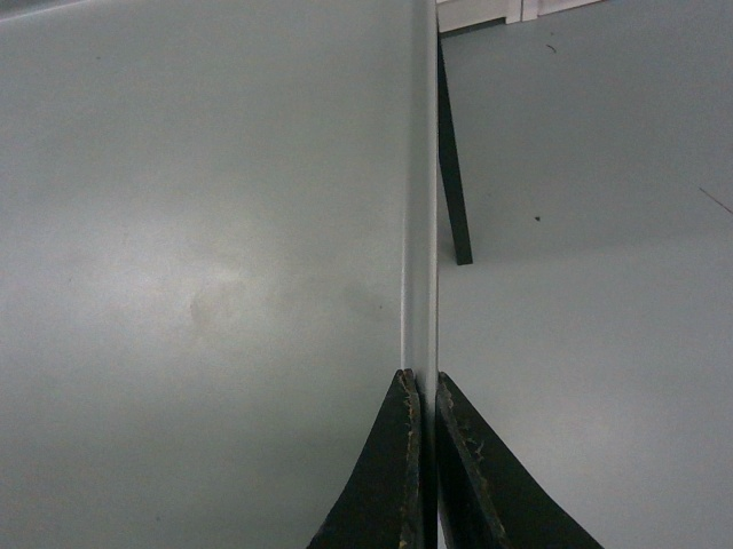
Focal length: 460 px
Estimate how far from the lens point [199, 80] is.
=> around 14.4 centimeters
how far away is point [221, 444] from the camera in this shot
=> around 10.9 centimeters
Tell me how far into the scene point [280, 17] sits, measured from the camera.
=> around 14.6 centimeters
